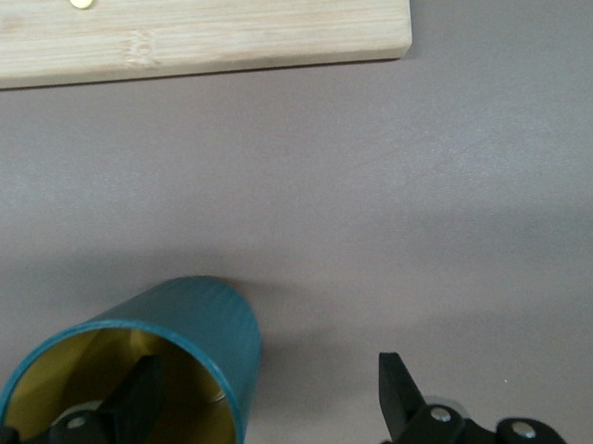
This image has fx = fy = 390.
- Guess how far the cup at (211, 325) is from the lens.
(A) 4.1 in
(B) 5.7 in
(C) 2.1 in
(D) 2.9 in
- B
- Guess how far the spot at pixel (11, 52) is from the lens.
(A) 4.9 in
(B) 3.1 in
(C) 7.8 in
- C
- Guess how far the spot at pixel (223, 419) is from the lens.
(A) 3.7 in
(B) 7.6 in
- B
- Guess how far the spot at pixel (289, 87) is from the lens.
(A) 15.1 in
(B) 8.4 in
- B
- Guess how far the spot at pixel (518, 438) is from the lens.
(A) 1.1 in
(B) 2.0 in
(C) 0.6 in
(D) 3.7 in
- D
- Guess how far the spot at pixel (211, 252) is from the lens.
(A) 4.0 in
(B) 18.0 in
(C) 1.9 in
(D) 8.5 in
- D
